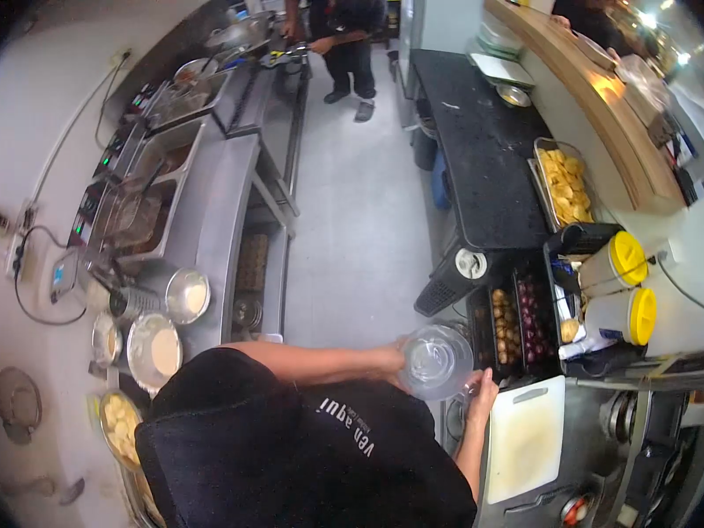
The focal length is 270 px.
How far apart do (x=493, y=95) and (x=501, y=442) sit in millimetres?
1389

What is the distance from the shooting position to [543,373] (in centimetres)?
75.0

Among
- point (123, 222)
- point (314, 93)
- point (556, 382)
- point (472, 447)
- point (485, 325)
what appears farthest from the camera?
point (314, 93)

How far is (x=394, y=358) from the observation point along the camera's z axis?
438 millimetres

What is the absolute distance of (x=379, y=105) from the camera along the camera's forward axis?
6.156 feet

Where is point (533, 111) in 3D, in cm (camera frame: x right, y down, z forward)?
(90.1, -77.1, 96.0)

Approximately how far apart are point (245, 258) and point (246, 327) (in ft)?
1.162

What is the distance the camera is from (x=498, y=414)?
522 mm

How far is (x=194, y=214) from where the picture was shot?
77.5cm

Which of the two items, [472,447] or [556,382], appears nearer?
[472,447]

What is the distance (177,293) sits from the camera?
0.661 m

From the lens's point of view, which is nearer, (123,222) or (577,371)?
(577,371)

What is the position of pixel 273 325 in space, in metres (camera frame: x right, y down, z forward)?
(-0.399, 0.310, 1.312)

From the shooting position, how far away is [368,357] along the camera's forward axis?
1.391ft

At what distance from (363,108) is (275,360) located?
2.072 meters

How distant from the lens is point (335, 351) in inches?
16.47

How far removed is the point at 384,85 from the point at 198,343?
2.169 m

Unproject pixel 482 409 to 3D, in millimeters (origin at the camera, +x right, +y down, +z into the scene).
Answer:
(227, 249, 377)

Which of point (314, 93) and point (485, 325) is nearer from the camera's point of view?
point (485, 325)

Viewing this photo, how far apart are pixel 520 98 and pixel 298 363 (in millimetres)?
1397

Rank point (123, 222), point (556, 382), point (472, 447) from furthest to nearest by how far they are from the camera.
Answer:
point (123, 222)
point (556, 382)
point (472, 447)

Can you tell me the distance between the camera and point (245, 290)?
130.2 centimetres

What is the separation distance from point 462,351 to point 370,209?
124.7cm
